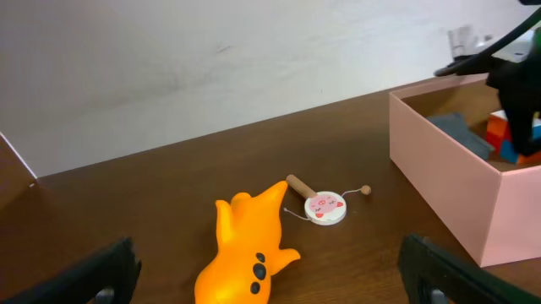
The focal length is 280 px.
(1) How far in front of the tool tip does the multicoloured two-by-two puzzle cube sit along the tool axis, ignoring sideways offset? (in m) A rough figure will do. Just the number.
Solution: 0.25
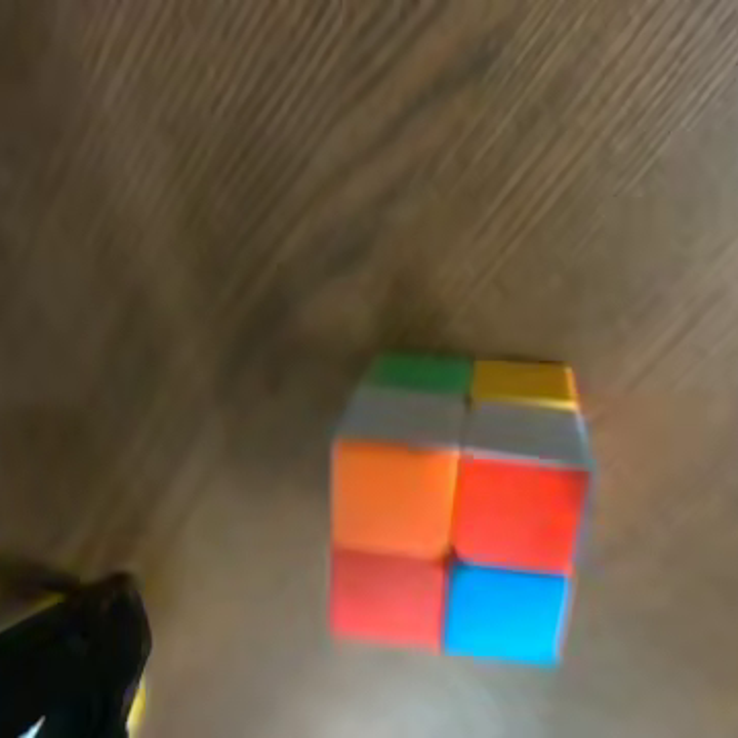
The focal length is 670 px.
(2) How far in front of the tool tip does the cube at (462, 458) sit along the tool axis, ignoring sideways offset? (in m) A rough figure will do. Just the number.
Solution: 0.03
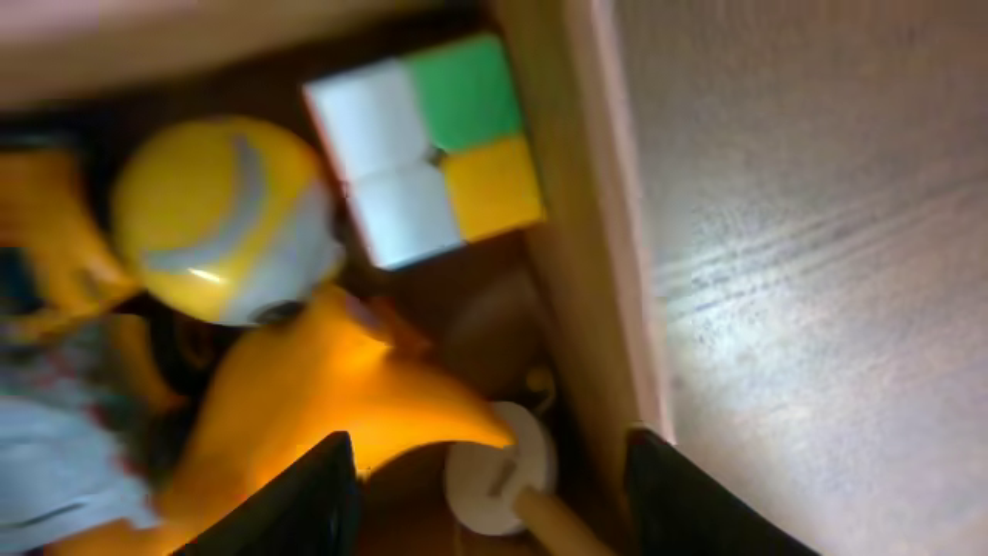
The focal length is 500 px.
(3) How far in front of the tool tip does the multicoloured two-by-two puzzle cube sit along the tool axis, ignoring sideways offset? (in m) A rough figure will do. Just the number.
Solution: 0.06
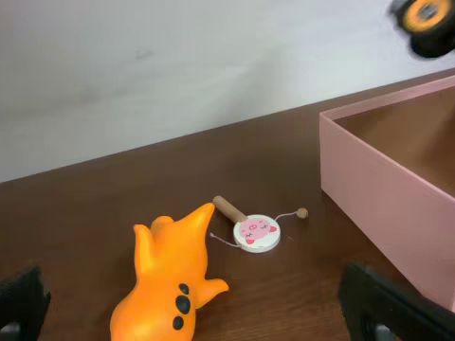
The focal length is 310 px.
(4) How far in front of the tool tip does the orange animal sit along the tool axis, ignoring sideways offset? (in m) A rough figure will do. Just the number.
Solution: 0.08
